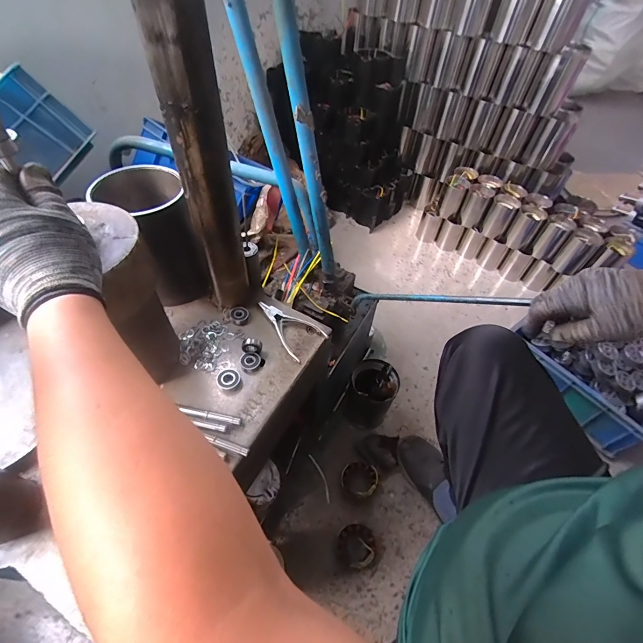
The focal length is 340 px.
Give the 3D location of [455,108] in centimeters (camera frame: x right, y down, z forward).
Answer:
(50.8, -80.8, 129.7)

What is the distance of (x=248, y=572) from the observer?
0.515 feet

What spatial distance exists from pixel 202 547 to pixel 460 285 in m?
1.258

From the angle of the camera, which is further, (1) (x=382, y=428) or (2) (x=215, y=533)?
(1) (x=382, y=428)

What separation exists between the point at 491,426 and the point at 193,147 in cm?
51.8

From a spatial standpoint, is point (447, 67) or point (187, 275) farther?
point (447, 67)

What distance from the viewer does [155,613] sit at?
132mm

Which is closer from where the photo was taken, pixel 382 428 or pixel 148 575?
pixel 148 575

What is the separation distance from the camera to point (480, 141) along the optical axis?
53.97 inches

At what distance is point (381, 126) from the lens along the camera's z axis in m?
1.359

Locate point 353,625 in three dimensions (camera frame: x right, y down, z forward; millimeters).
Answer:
(64, 599, 674)

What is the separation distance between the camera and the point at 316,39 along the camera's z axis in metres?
1.256

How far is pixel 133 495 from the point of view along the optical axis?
0.162 m

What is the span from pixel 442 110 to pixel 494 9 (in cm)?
31.2

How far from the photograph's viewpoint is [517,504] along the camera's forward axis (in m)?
0.374

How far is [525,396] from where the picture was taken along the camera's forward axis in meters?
0.477

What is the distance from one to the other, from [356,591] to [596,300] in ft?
2.330

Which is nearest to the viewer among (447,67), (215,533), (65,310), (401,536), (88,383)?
(215,533)

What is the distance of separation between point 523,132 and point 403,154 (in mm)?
475

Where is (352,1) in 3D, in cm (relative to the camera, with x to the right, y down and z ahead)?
(16.0, -167.1, 178.3)

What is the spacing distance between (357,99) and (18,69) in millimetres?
1117

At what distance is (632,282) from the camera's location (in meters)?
0.365

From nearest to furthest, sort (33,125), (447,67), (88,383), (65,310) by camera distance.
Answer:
(88,383) < (65,310) < (33,125) < (447,67)
